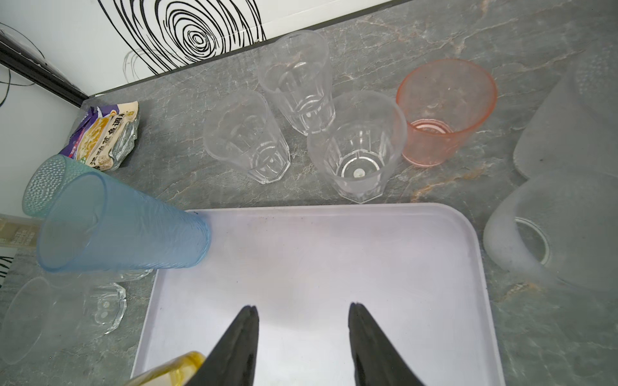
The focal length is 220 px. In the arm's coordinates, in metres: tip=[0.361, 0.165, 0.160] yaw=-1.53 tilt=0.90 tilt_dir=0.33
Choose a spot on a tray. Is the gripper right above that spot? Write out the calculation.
Tray: at (294, 260)
Where the gripper would land: (352, 298)
Error right in the image ≈ -0.065 m
Error up in the image ≈ 0.037 m
Image right, in the arm's axes = (cos(yaw), sin(yaw)) = (cos(-1.53), sin(-1.53)) = (0.041, -0.999)
Image up, in the arm's axes = (-sin(yaw), cos(yaw)) = (0.999, 0.041)
Move = error right × image right + error up × image up = -0.065 × (0.041, -0.999) + 0.037 × (0.999, 0.041) = (0.034, 0.066) m
Goal = tip + move = (0.361, 0.165) + (0.034, 0.066) = (0.395, 0.231) m
Length of the move = √(0.034² + 0.066²) = 0.074 m
Lined up (within 0.02 m)? 0.074 ≥ 0.02, so no
